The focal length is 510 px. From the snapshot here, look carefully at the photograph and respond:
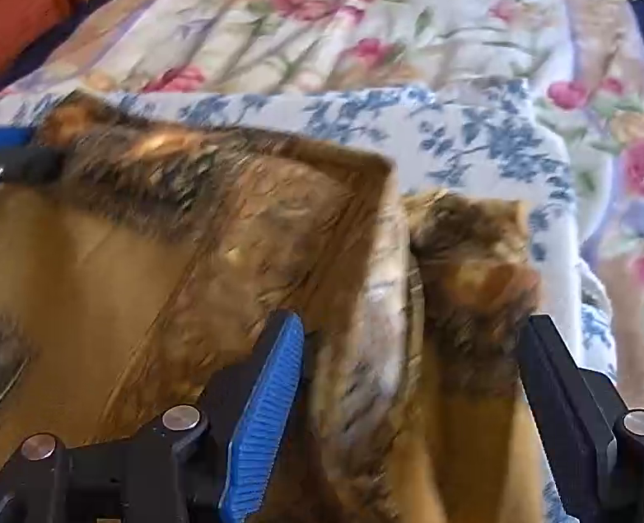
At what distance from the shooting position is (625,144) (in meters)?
0.608

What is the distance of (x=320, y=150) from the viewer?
0.597 ft

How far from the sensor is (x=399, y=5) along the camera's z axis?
937mm

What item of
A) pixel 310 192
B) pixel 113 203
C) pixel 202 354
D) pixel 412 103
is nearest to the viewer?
pixel 202 354

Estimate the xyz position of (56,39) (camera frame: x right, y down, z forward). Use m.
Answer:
(-0.640, -0.476, 0.982)

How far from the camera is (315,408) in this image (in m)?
0.119

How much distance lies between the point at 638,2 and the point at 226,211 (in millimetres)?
1182

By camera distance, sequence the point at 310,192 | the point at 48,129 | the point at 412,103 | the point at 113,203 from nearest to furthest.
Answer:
the point at 310,192 < the point at 113,203 < the point at 48,129 < the point at 412,103

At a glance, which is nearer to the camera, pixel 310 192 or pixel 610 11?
pixel 310 192

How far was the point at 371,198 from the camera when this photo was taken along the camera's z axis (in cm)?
16.2

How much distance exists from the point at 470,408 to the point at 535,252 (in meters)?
0.099

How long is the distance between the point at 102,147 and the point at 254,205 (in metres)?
0.094

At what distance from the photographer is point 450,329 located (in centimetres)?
15.8

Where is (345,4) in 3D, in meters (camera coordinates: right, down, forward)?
(0.035, -0.525, 0.949)

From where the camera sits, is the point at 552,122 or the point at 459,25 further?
the point at 459,25

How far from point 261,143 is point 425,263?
76 mm

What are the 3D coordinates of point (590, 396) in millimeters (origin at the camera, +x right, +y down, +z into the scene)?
(47, 26, 80)

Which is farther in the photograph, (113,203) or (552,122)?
(552,122)

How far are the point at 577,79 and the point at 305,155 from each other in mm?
729

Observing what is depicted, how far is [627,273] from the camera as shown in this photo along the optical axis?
48.7 cm

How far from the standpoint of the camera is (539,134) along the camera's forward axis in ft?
0.839

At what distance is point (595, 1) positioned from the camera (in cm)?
89.5

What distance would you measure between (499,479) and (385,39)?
0.880 metres
